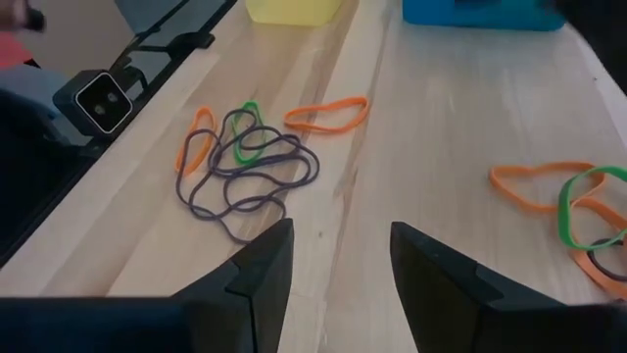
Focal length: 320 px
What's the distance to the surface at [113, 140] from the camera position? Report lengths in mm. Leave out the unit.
297
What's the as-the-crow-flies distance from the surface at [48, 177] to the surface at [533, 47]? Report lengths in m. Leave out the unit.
0.475
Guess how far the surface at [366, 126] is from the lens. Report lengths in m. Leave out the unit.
0.273
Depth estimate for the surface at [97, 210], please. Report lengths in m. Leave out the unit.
0.247
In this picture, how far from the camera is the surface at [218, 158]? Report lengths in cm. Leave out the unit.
26.8
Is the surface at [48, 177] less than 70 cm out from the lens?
Yep.
